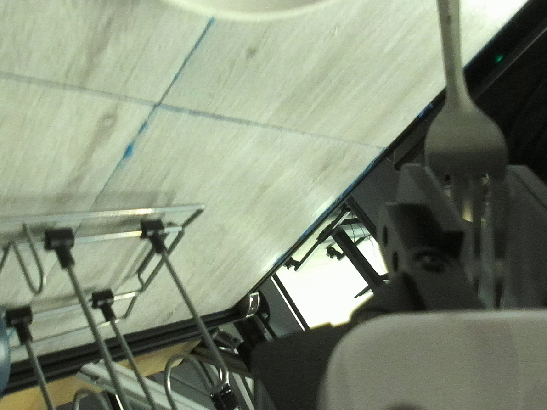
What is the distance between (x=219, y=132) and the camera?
13.42 inches

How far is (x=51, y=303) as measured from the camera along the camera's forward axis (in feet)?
1.239

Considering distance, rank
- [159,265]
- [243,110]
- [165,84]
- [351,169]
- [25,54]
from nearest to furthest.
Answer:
[25,54]
[165,84]
[243,110]
[159,265]
[351,169]

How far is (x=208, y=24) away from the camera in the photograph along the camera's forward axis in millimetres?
264

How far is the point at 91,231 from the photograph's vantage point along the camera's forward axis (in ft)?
1.122

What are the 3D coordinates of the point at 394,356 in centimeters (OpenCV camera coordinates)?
(1.8, 2.3, 7.4)

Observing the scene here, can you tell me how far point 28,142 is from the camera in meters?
0.254

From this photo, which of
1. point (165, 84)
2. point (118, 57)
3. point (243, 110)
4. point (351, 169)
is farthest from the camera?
point (351, 169)

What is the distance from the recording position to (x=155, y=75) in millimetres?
270

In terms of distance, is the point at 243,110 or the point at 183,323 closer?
the point at 243,110

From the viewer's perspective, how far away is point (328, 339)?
4.18 inches

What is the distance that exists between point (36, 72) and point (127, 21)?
0.158 feet

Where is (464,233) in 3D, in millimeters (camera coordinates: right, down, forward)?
(46, 7, 120)

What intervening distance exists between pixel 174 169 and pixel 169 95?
69 mm

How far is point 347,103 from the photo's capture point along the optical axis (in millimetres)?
408

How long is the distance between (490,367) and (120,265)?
0.361m

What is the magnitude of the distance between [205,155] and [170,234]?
0.085 m

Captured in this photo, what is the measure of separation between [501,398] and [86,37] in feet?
0.737

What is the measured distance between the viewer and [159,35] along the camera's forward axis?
251 mm

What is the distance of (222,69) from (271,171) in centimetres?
14.1

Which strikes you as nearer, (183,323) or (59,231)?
(59,231)

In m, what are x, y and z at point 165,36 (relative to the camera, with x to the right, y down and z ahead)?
(-0.056, -0.087, 0.254)

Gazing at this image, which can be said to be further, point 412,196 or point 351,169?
point 351,169
